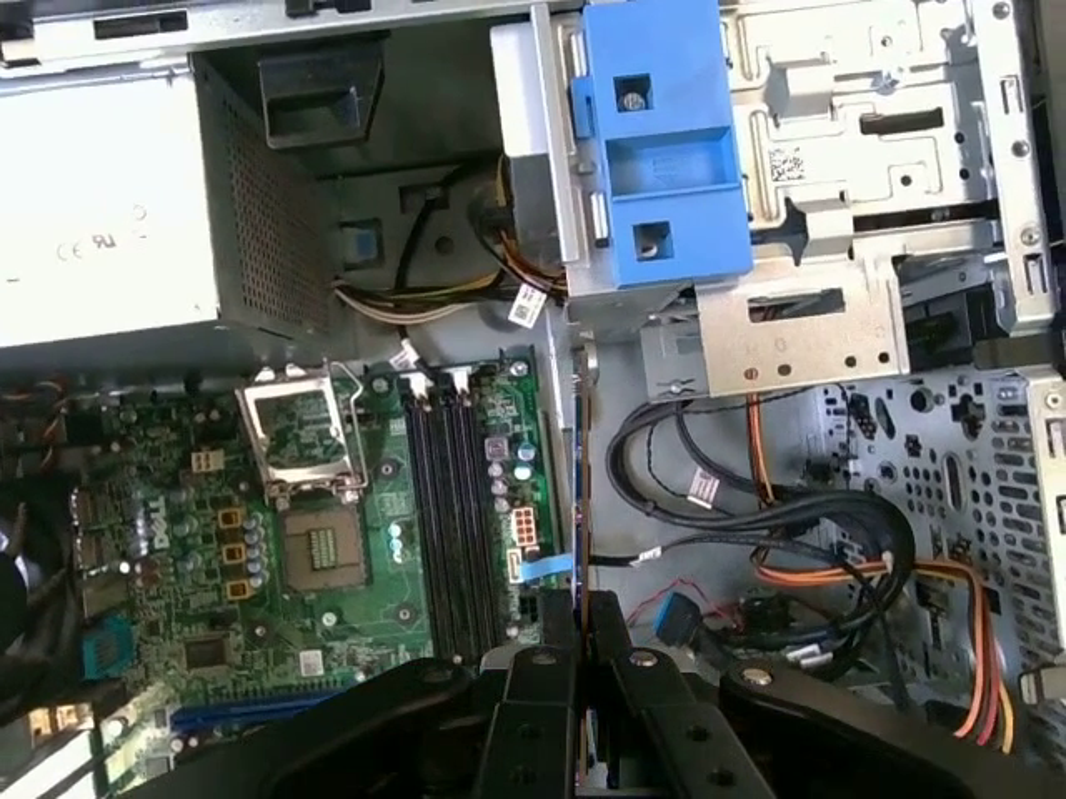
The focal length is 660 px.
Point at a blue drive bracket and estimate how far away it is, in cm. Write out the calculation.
Position in the image: (653, 104)
Endpoints: (599, 149), (733, 131)
Span in pixels = √((733 − 599)² + (149 − 131)²) = 135 px
True span ≈ 3.9 cm
Distance = focal length × true span / span in pixels = 660 × 3.9 / 135 = 19.1 cm
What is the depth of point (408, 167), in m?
0.348
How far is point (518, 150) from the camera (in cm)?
19.6
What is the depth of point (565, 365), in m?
0.343
